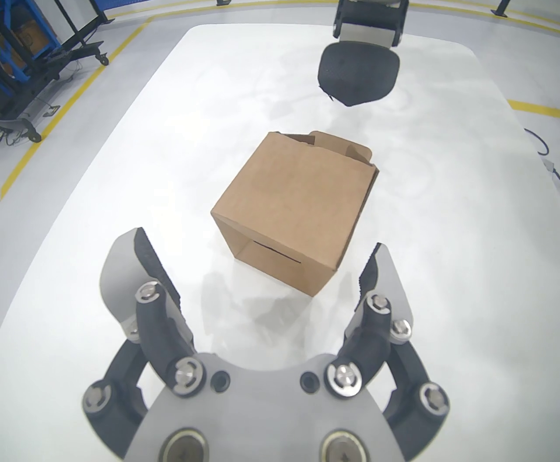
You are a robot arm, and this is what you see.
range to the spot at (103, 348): 16.7 cm
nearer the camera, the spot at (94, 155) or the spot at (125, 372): the spot at (125, 372)
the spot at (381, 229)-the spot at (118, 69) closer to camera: the spot at (381, 229)
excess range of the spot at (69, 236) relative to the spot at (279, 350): 5.6 cm
